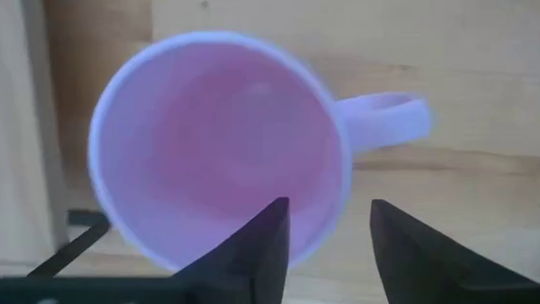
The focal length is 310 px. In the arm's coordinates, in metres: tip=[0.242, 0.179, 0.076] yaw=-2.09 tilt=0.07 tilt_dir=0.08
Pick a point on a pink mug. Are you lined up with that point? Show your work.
Pink mug: at (224, 132)
Spot straight below the gripper: (328, 147)
Error right in the picture ≈ -0.055 m
Error up in the picture ≈ 0.014 m
Picture right, in the arm's axes = (cos(yaw), sin(yaw)) = (cos(-2.09), sin(-2.09)) = (-0.496, -0.868)
Picture up, in the arm's axes = (-sin(yaw), cos(yaw)) = (0.868, -0.496)
Move = error right × picture right + error up × picture up = -0.055 × (-0.496, -0.868) + 0.014 × (0.868, -0.496) = (0.039, 0.041) m
New position = tip + move = (0.242, 0.179) + (0.039, 0.041) = (0.281, 0.220) m
Length of the move = √(0.039² + 0.041²) = 0.057 m
Lined up (within 0.02 m)? 0.057 ≥ 0.02, so no
